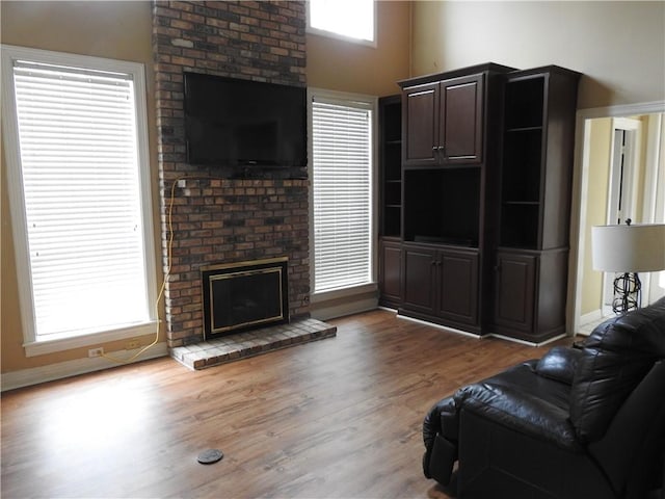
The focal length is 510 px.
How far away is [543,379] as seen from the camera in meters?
2.47

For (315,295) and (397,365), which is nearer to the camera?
(397,365)

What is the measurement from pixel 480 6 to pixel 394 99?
50.4 inches

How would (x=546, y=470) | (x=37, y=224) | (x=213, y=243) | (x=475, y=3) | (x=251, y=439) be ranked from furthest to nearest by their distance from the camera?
(x=475, y=3)
(x=213, y=243)
(x=37, y=224)
(x=251, y=439)
(x=546, y=470)

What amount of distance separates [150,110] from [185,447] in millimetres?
2696

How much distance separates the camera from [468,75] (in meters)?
4.71

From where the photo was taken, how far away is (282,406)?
343cm

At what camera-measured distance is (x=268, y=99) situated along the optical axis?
15.4 ft

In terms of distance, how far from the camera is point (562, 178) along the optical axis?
4680 mm

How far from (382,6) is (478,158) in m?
2.36

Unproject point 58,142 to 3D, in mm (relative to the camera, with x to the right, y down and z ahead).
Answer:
(-2048, -797, 3822)

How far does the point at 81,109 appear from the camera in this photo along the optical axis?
154 inches

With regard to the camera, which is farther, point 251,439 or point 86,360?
point 86,360

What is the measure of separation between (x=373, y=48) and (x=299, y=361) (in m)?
3.62

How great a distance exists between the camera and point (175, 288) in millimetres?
4371

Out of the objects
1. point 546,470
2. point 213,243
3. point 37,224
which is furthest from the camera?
point 213,243

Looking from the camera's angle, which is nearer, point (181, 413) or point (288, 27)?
point (181, 413)

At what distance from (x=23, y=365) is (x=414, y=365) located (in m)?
2.99

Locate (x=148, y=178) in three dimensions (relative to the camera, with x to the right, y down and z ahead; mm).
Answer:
(-1526, -589, 4227)

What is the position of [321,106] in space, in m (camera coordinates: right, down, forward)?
(-0.12, -1.51, 5.40)

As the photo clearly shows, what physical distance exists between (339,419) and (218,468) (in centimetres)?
84

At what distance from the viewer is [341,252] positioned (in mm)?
5742

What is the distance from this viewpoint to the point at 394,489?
2506 mm
